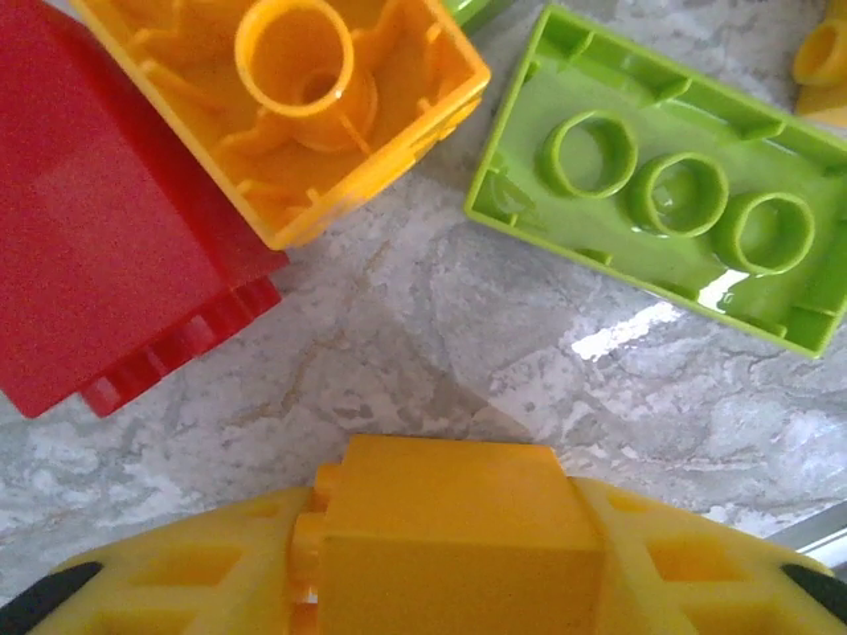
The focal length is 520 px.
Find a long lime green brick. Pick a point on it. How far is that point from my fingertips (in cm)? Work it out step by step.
Where the fingertips would meet: pixel (437, 513), depth ≈ 9.3 cm
Long lime green brick: pixel (627, 164), depth ≈ 7.8 cm
Forward = object depth − fingertip depth = 7.8 − 9.3 = -1.5 cm
Right of the fingertips ≈ 2.9 cm
Down from the fingertips ≈ -5.8 cm
Total distance = √(forward² + right² + down²) = √((-1.5)² + 2.9² + (-5.8)²) = 6.7 cm
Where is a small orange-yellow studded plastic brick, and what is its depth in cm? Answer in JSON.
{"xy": [312, 78], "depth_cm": 7.7}
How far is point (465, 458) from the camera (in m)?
0.092
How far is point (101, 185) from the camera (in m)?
0.057
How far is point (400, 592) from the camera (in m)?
0.069
